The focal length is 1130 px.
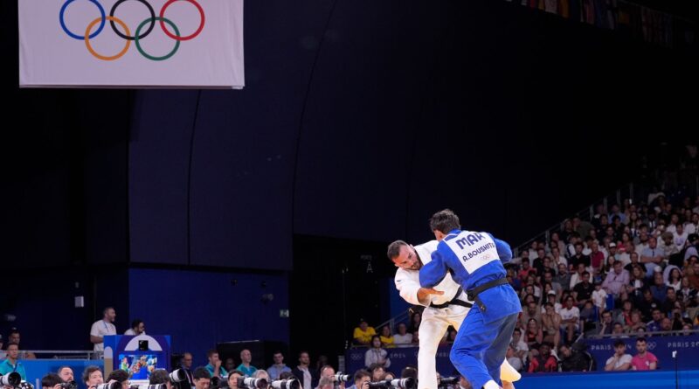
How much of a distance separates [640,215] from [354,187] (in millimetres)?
7153

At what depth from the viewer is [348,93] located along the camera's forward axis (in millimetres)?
26859

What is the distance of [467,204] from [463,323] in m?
19.6

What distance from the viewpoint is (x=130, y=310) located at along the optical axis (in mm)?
23469

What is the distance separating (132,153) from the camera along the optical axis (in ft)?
76.5

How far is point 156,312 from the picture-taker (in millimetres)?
24062

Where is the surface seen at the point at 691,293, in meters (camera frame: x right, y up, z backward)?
(6.93, -2.00, -22.94)

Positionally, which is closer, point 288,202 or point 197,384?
point 197,384

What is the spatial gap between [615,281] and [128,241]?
34.1 ft

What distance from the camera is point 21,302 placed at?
2550 cm

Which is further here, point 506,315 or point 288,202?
point 288,202

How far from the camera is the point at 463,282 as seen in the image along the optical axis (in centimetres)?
1106

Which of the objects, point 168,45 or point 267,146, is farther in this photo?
point 267,146

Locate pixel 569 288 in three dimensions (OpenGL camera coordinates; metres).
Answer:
(4.90, -2.10, -25.25)

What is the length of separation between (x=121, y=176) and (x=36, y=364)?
5722 mm

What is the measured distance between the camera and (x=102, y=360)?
1916 cm

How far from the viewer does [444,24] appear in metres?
28.0

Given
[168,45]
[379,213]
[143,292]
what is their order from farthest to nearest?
1. [379,213]
2. [143,292]
3. [168,45]

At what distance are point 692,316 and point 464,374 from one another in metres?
12.9

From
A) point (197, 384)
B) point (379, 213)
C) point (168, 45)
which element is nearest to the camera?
point (197, 384)

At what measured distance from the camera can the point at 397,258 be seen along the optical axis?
38.5ft

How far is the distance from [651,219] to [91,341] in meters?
13.5

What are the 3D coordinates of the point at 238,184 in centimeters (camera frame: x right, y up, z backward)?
(-248, 22, -2539)
